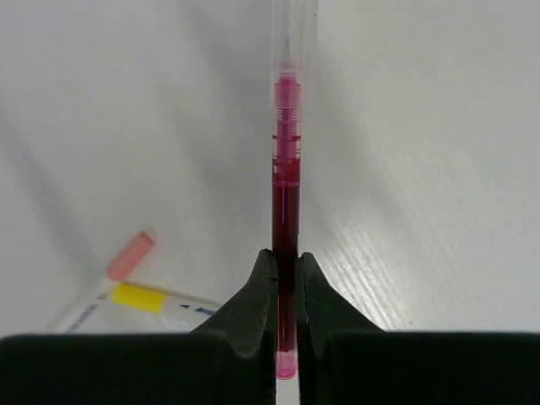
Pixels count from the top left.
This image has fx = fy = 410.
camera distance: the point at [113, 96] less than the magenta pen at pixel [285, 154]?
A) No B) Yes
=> A)
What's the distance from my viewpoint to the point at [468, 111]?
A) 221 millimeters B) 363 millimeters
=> A)
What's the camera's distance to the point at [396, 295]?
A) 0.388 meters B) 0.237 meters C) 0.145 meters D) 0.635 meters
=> B)
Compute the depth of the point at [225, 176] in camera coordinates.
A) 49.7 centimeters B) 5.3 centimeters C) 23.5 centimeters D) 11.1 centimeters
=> C)
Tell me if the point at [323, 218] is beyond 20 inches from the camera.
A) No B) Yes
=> A)
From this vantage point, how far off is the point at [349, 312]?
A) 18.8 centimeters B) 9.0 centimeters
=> B)
